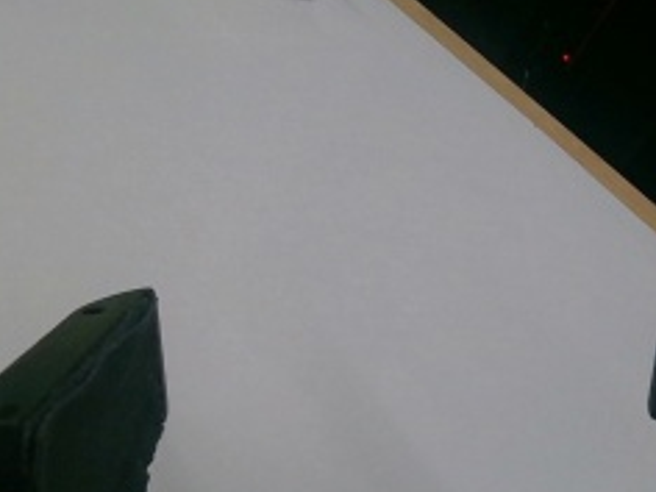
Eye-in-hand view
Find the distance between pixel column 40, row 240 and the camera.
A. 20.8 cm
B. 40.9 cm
A.
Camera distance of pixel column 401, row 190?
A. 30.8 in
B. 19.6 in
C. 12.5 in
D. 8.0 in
C.
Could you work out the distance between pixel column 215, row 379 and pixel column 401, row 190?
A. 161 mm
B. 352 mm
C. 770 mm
A.
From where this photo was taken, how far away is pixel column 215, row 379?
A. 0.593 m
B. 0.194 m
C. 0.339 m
B.
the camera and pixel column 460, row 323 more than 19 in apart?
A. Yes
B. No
B.
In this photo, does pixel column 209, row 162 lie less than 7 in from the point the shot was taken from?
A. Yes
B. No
B.
